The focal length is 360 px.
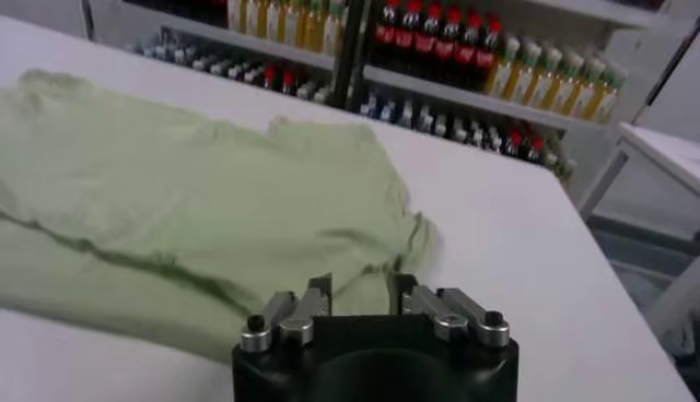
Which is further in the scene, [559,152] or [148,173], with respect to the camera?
[559,152]

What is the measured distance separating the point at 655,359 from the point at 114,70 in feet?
2.680

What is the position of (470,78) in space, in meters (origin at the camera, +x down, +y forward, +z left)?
(-0.453, 1.284, -0.414)

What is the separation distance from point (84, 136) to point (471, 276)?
1.555ft

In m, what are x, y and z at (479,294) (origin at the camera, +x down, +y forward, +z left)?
(0.085, 0.346, -0.120)

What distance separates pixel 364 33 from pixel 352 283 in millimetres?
1084

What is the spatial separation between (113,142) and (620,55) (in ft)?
5.214

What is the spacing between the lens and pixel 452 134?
1.378 m

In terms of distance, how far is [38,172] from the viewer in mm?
366

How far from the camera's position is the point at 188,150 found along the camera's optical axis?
44.8 cm

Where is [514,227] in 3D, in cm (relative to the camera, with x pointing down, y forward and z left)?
(2.8, 46.1, -20.4)

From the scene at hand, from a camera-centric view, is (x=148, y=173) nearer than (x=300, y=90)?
Yes

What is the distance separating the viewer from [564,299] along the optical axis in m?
0.366

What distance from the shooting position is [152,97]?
0.550 meters

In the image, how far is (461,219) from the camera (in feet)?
1.482

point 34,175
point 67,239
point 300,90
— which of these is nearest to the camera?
point 67,239

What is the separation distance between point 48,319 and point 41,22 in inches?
105.34

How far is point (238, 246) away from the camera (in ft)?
1.093

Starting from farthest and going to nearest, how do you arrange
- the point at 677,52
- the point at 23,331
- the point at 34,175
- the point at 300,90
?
the point at 300,90, the point at 677,52, the point at 34,175, the point at 23,331

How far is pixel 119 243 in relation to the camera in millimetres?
310

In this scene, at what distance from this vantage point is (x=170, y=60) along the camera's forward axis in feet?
4.655

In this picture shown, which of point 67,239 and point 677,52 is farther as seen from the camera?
point 677,52

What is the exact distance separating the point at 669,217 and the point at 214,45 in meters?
2.544
